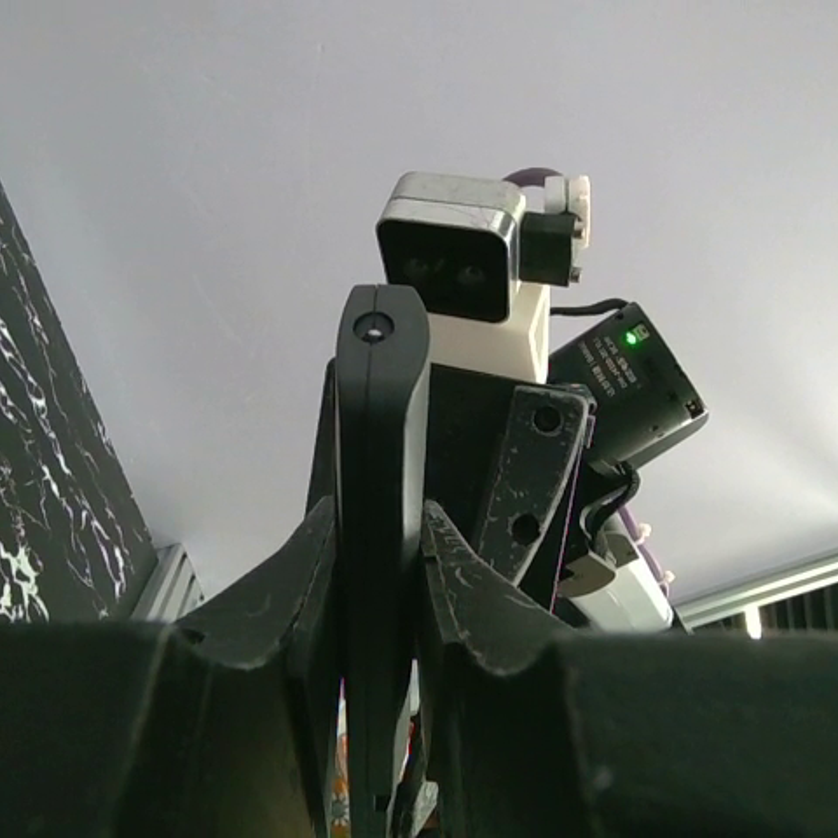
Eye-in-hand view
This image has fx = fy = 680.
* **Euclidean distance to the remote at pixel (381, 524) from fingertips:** 5.0 cm.
